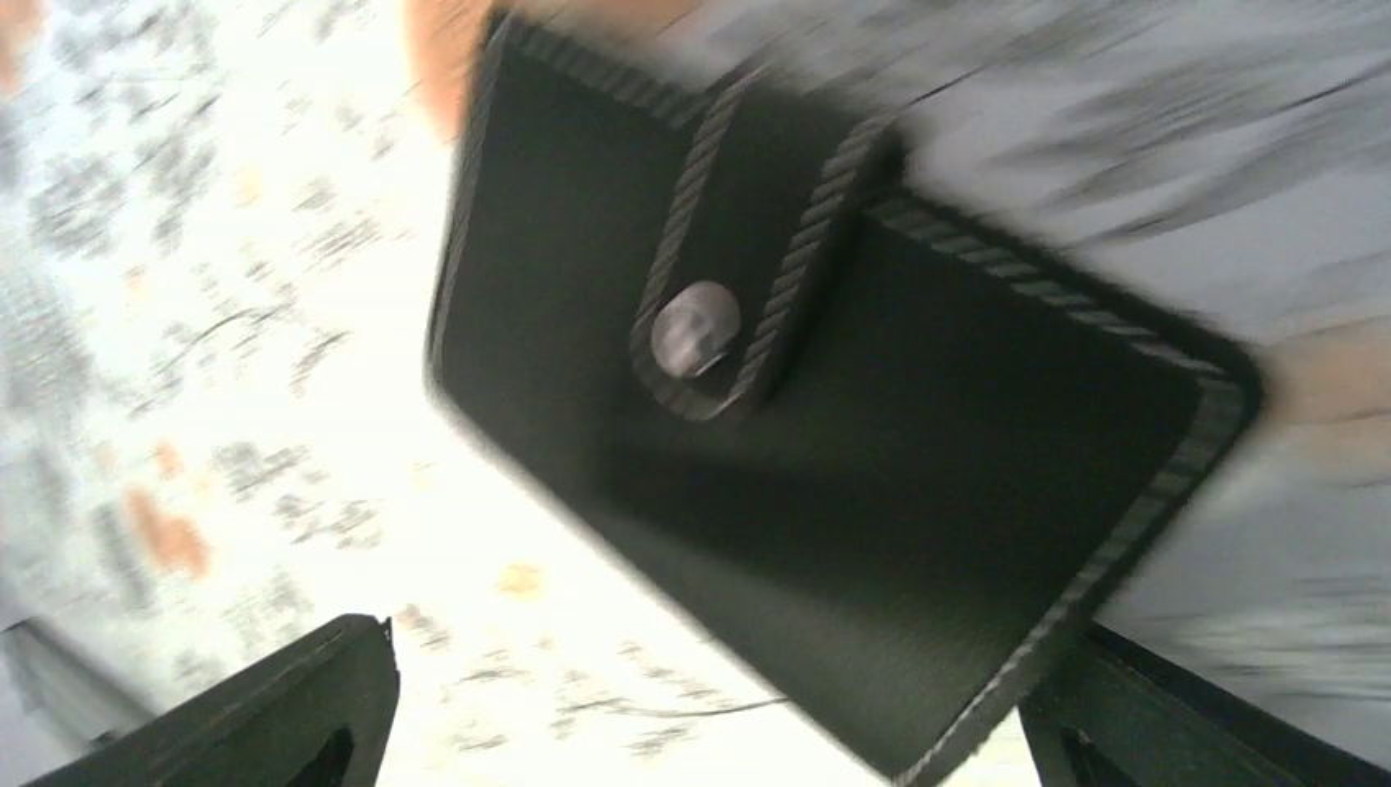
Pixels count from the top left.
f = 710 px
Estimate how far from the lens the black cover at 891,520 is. about 8 cm
